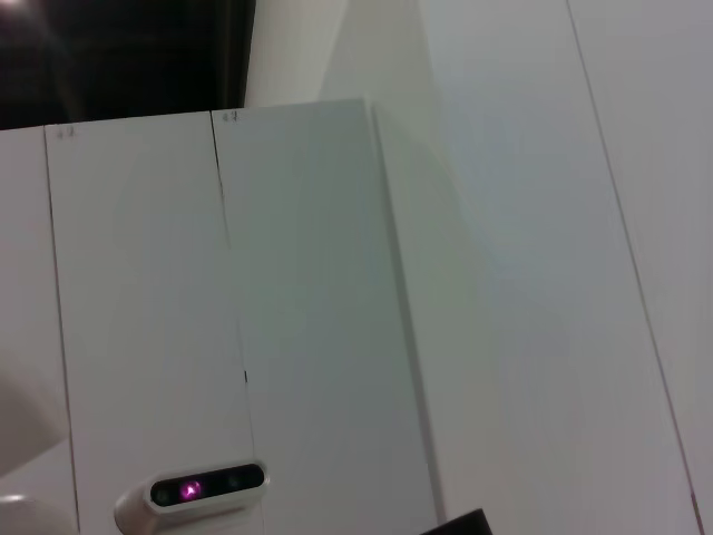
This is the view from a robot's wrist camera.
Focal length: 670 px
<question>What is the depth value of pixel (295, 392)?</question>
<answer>130.7 cm.</answer>
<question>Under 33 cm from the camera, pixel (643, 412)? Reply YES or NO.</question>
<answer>NO.</answer>
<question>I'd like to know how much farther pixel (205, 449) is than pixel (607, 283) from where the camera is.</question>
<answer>58.0 cm.</answer>
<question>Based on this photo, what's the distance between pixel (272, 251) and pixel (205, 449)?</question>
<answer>40.1 cm.</answer>
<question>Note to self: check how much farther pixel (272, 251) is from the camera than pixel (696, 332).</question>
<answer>74.1 cm.</answer>
